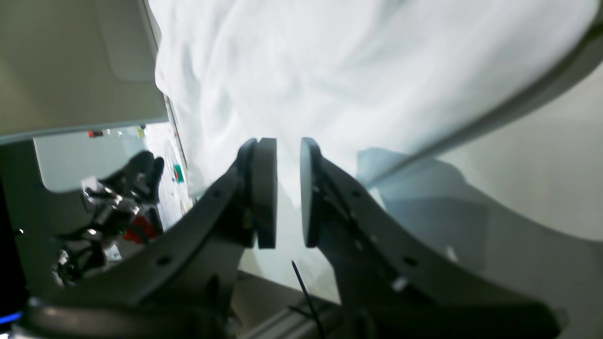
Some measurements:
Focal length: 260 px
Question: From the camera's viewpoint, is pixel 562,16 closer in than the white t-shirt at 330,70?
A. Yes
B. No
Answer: A.

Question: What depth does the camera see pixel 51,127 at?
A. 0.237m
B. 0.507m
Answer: B.

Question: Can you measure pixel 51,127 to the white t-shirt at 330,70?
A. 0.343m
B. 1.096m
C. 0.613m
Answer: C.

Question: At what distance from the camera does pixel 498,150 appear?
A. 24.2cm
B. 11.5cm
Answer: B.

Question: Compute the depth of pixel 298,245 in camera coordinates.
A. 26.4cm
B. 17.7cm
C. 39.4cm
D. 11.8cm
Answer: A.

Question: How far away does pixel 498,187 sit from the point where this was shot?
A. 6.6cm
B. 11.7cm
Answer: B.

